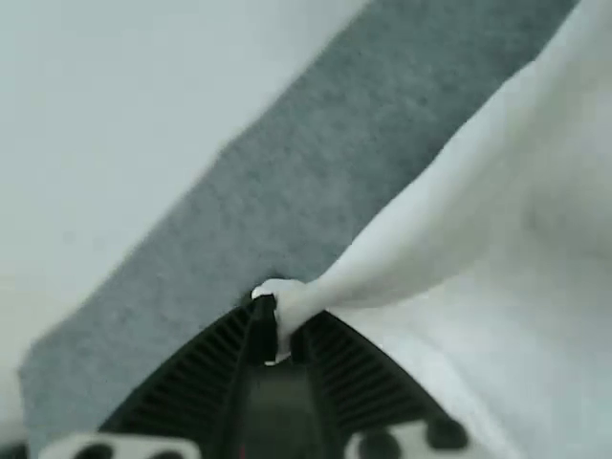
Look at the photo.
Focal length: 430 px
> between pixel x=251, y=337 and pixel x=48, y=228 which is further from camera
The more distant is pixel x=48, y=228.
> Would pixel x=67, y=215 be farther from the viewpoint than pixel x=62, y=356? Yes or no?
no
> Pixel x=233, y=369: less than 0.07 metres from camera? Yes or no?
no
